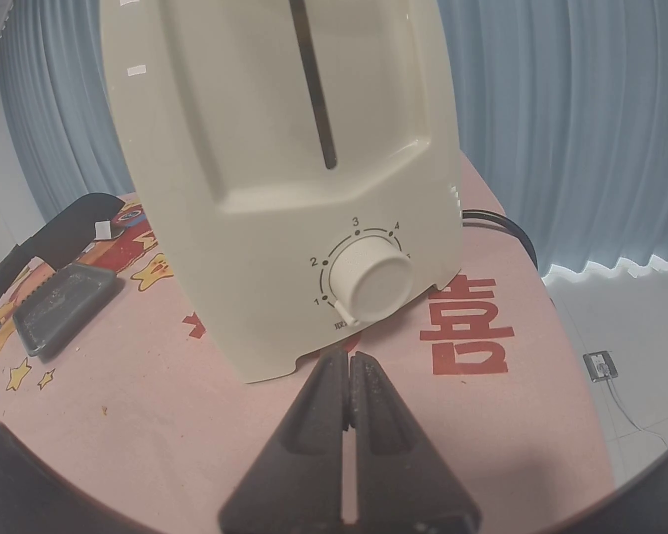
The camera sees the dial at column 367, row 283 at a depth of 8.5 cm.
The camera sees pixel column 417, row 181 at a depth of 9.1 cm.
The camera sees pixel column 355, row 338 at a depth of 12.2 cm.
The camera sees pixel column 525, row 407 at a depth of 7.8 cm.
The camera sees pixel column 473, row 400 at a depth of 8.7 cm.
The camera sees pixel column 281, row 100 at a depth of 6.3 cm.
